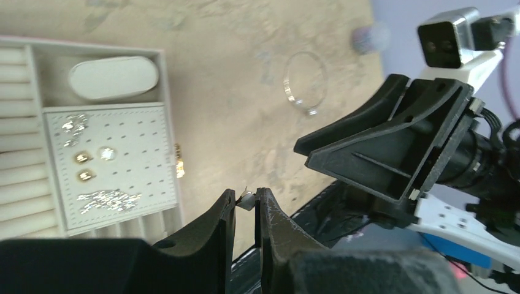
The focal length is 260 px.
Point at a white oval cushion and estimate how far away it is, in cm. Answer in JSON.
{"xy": [113, 76], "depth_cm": 23.1}
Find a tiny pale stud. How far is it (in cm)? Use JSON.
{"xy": [247, 201], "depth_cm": 13.7}
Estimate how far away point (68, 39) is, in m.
0.277
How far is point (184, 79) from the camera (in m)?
0.355
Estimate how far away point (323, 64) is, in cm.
51.6
